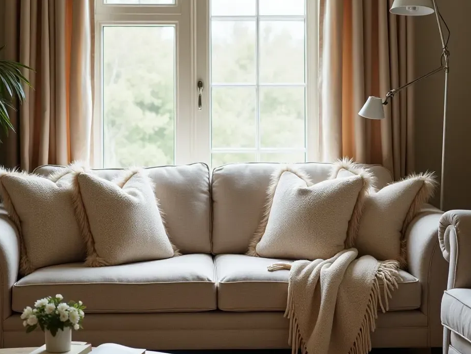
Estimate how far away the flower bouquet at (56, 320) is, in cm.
175.8
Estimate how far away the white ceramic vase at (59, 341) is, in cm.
177.8
